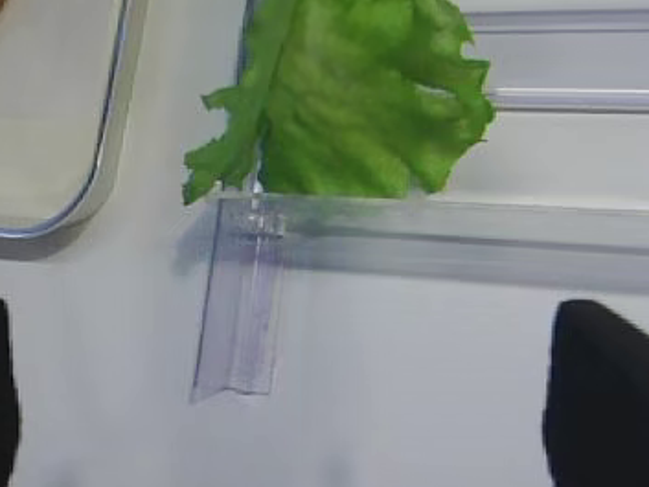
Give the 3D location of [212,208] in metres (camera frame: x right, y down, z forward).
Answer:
(-0.040, -0.013, 0.321)

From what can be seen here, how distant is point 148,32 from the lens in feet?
1.128

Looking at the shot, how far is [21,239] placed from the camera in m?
0.343

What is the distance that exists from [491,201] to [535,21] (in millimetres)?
63

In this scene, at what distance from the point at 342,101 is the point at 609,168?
0.087m

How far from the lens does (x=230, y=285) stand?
0.313 m

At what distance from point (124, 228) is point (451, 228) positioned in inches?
4.77

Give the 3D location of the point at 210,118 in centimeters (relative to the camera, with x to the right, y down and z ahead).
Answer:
(-4.2, -4.6, 32.9)

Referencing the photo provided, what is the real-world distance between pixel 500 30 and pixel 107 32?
15.2cm

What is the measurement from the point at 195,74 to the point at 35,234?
83 mm

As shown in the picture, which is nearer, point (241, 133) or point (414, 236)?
point (241, 133)

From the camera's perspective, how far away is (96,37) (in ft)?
1.139

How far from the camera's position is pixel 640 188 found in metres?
0.280

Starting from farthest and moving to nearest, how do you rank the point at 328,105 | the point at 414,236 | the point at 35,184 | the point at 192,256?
the point at 35,184, the point at 192,256, the point at 414,236, the point at 328,105

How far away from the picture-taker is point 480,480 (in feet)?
0.916

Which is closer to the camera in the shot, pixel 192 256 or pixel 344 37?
pixel 344 37

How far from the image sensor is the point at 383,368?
0.294 m

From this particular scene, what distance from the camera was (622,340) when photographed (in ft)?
0.350

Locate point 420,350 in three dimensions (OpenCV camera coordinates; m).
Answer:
(0.030, 0.034, 0.291)

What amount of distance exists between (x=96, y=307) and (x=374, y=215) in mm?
108

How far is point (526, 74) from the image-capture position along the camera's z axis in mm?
296

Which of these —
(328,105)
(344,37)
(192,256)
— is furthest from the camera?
(192,256)

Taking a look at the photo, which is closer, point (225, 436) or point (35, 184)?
point (225, 436)
